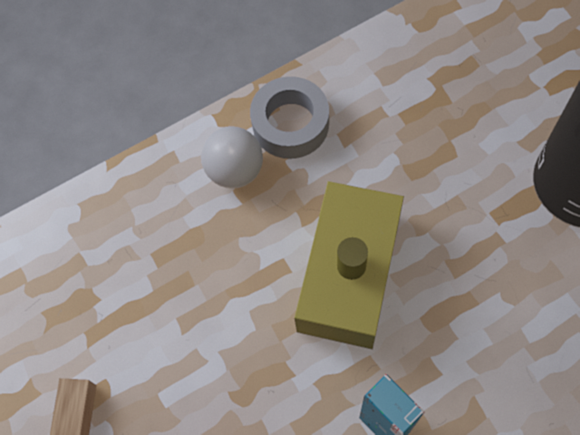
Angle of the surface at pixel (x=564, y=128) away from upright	0 degrees
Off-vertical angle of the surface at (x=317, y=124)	89 degrees
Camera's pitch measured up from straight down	22 degrees
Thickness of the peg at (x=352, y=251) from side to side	1.7 cm
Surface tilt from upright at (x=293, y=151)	0 degrees
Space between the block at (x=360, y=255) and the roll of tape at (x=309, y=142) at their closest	3.7 cm
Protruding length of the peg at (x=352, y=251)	2.4 cm
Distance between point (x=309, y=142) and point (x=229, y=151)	5.7 cm
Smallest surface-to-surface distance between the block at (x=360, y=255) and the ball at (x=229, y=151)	4.6 cm
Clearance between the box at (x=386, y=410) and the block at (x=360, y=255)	3.0 cm
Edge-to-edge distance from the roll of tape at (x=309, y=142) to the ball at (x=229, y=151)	0.4 cm
